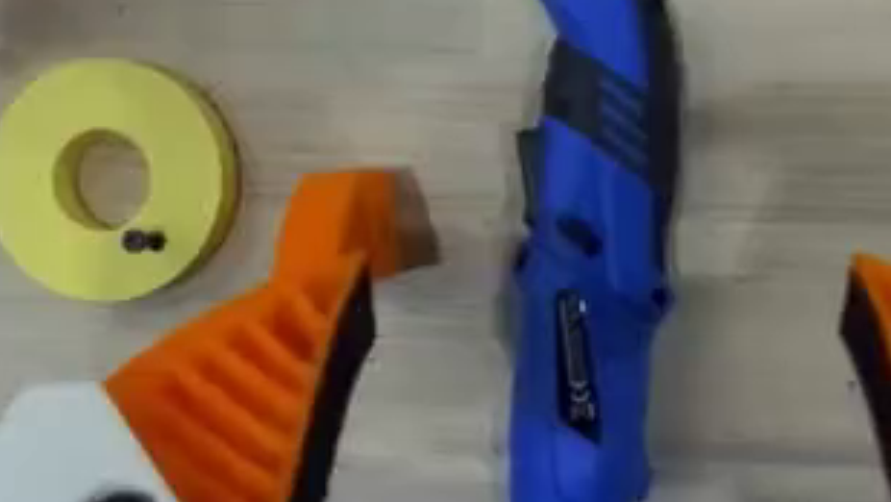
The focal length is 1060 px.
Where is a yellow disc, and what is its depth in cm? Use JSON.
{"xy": [90, 99], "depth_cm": 37.9}
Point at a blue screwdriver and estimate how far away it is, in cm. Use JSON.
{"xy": [598, 154], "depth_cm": 34.8}
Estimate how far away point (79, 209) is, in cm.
39.1
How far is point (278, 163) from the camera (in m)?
0.393
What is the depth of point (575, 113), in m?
0.351
